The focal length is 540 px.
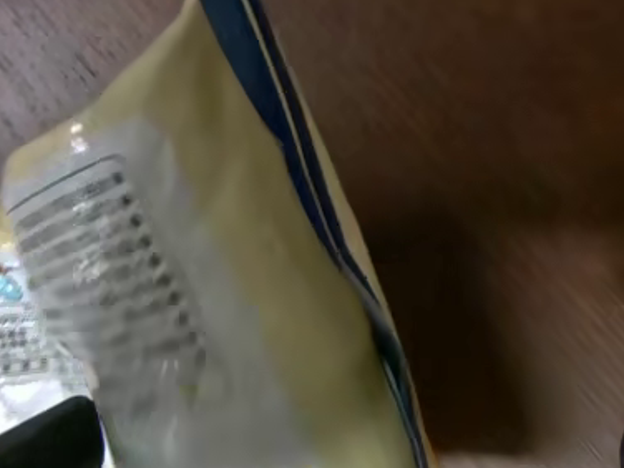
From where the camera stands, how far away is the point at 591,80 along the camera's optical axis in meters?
0.118

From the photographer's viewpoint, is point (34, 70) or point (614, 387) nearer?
point (614, 387)

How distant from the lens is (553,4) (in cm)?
12.0

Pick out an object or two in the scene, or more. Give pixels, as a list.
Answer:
- pouch (218, 316)

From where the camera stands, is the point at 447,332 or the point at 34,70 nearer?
the point at 447,332

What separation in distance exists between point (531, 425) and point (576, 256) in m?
0.043

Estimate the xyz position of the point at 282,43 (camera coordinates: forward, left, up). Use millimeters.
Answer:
(146, 8, 51)

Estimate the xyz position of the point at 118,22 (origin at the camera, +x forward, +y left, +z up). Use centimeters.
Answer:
(16.6, 5.7, 6.3)

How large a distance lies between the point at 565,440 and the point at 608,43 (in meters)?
0.094

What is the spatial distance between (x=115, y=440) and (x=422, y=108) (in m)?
0.099

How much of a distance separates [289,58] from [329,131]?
2.3 cm

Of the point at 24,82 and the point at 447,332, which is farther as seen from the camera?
the point at 24,82

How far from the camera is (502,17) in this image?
0.410 ft

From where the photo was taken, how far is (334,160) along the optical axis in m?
0.144

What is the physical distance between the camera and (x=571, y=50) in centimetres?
11.9

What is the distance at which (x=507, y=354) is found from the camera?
0.424 feet

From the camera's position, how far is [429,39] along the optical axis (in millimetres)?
132

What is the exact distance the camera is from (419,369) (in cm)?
13.8
